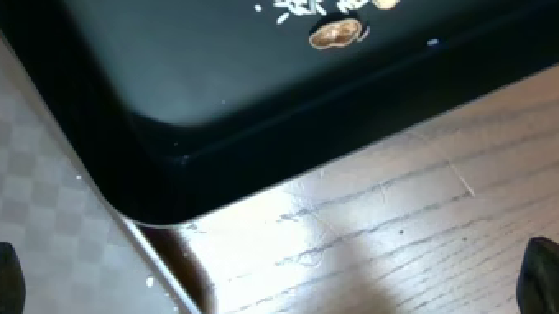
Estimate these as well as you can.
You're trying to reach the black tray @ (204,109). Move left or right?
Left
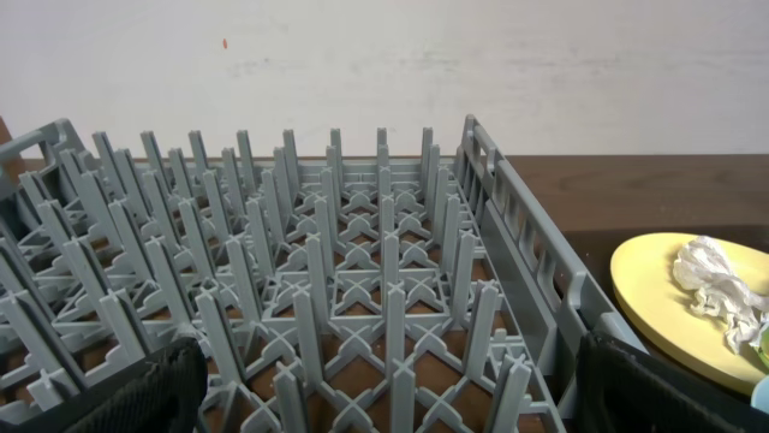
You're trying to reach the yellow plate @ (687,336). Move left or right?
Right
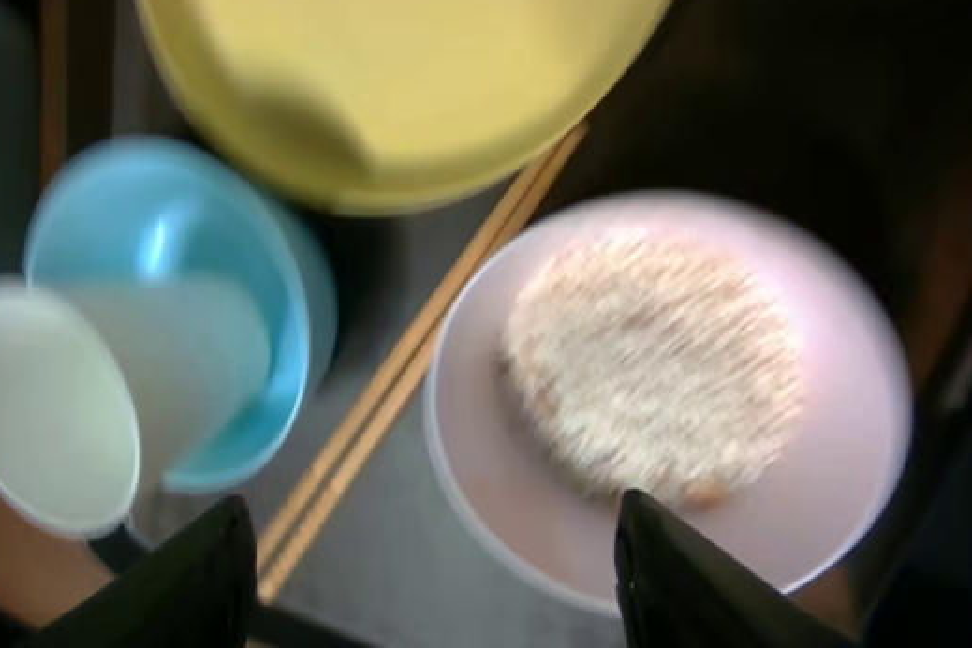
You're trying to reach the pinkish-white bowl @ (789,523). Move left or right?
Right
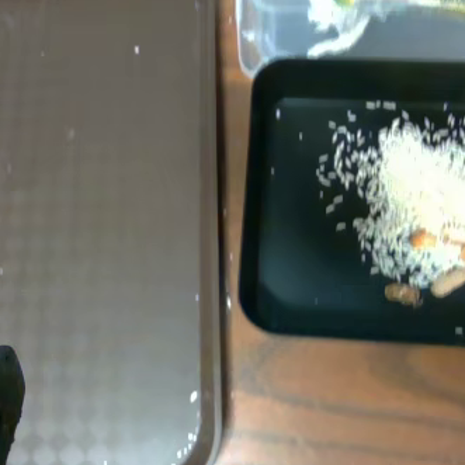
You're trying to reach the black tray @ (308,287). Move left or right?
Right
